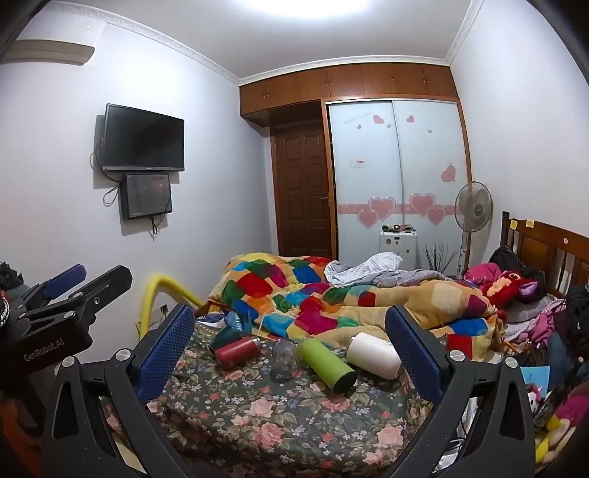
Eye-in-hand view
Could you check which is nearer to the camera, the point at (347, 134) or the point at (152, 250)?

the point at (152, 250)

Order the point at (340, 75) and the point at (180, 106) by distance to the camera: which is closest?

the point at (180, 106)

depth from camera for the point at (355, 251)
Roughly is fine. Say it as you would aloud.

two hundred thirty-nine centimetres

